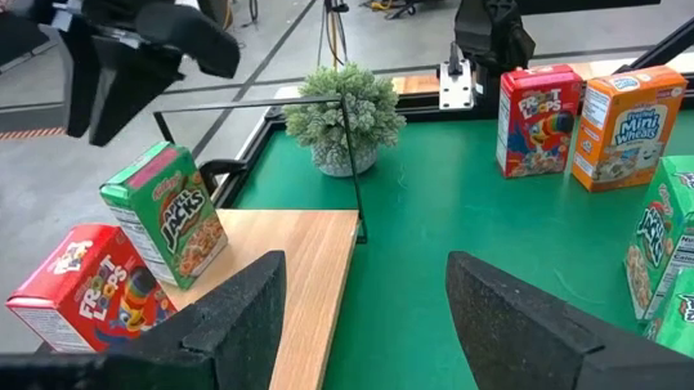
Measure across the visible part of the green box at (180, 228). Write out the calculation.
Physical span ≈ 12.3 cm
Opposite edges: (136, 160), (205, 266)
Apparent span = √((205 - 136)² + (266 - 160)²) = 126 px
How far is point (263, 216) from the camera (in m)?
0.473
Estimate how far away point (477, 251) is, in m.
0.435
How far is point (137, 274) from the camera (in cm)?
32.0
